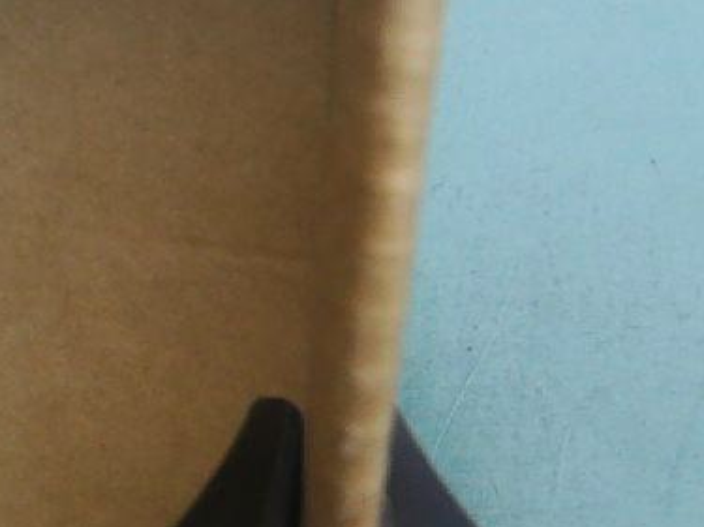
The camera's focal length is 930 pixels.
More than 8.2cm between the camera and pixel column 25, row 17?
yes
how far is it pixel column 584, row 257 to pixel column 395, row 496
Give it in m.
About 0.316m.
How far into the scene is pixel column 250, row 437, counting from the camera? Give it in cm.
Looks like 10.7cm.
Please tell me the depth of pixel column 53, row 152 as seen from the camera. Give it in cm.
Approximately 16.9cm.
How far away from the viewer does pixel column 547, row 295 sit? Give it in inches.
That's 15.4in.
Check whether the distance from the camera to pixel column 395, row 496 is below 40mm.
no
